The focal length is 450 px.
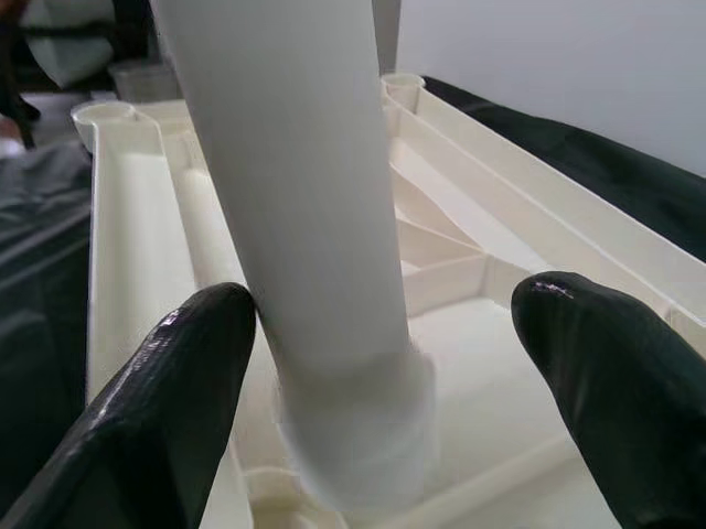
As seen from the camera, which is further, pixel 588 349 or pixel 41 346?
pixel 41 346

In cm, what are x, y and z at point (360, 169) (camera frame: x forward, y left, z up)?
(7.7, -0.1, 1.6)

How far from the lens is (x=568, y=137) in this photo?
46.0cm

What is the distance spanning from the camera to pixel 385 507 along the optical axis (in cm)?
9.7

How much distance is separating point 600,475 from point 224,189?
80 mm

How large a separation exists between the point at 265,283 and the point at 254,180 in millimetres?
22

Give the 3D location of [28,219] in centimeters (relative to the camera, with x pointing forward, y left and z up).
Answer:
(28.0, 20.5, 2.5)

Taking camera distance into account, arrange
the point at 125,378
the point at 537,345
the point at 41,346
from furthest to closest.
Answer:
1. the point at 41,346
2. the point at 537,345
3. the point at 125,378

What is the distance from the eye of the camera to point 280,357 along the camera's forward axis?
0.096 m

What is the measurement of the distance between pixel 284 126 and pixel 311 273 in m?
0.026

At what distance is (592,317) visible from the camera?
0.244 ft

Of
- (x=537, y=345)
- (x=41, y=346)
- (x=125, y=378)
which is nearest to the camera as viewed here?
(x=125, y=378)

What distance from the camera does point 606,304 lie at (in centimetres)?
7.4

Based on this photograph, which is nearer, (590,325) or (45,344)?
(590,325)

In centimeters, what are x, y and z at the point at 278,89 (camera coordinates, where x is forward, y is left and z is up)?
(6.9, 1.2, 2.6)

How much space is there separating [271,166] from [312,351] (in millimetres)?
37

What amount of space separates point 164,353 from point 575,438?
7.2 centimetres

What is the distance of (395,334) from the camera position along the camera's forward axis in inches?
3.63

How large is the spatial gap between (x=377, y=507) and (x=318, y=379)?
0.107ft

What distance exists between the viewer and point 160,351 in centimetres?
6.6

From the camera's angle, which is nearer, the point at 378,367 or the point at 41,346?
the point at 378,367

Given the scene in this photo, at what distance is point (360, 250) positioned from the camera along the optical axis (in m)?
0.082

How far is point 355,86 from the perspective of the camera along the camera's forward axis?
0.242ft
